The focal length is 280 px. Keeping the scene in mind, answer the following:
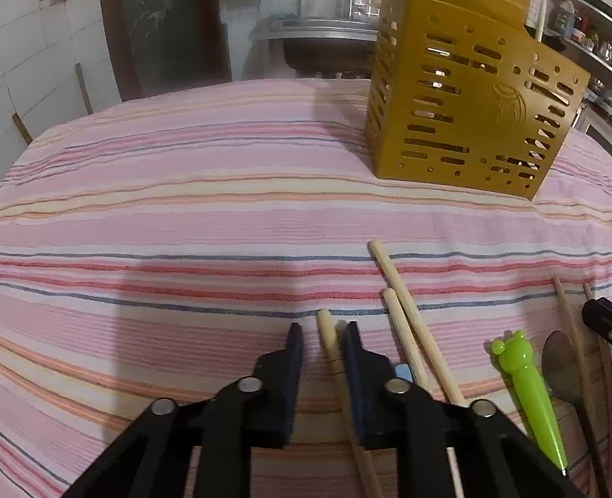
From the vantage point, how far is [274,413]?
0.224 ft

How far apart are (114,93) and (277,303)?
175.0cm

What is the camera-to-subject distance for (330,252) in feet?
0.484

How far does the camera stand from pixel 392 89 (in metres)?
0.142

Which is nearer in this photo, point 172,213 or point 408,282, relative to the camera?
point 408,282

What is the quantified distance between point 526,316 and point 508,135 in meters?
0.123

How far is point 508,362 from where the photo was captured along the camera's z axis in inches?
3.89

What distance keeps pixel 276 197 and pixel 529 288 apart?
0.544 ft

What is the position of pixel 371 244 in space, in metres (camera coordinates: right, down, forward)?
(0.035, -0.002, 0.149)

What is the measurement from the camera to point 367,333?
0.394ft

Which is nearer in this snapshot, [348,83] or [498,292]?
[498,292]

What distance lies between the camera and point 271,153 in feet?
0.665

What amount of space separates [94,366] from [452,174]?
0.828ft

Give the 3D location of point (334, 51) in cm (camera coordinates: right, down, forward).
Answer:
(8.2, -64.4, 76.5)

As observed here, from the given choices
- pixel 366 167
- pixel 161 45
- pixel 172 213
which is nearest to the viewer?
pixel 172 213

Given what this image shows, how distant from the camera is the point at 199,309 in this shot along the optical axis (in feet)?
0.418

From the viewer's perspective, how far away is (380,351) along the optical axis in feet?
0.376
